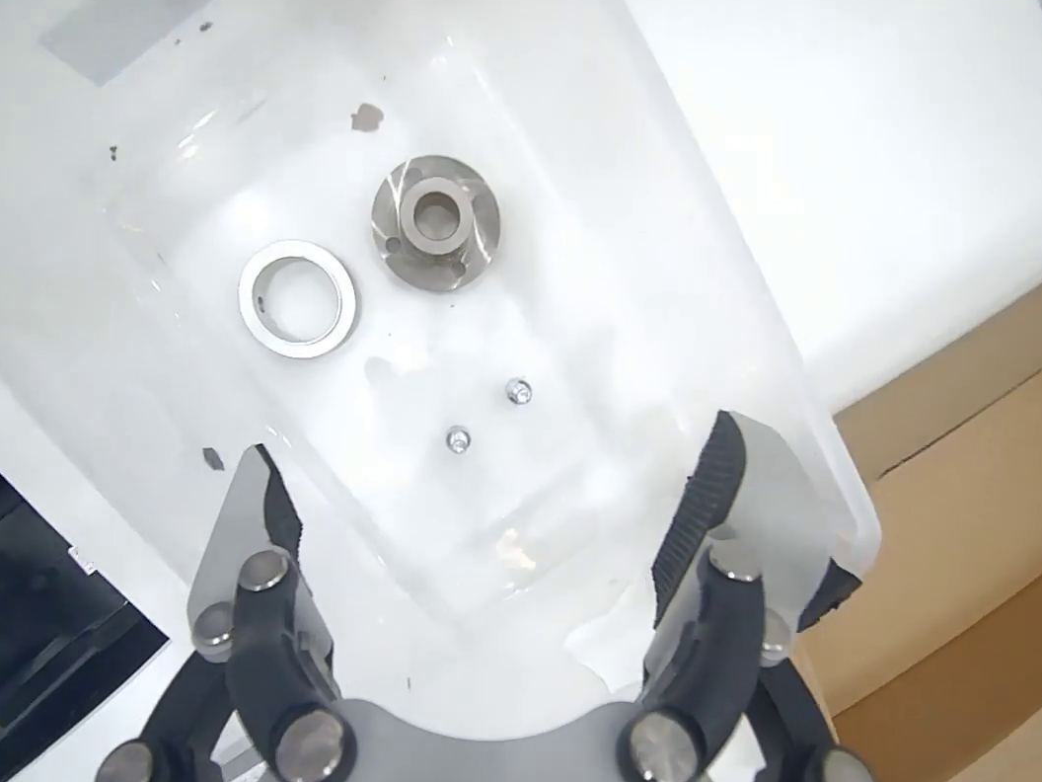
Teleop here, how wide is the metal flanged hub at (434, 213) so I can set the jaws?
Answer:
6.1 cm.
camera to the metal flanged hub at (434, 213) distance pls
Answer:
22.3 cm.
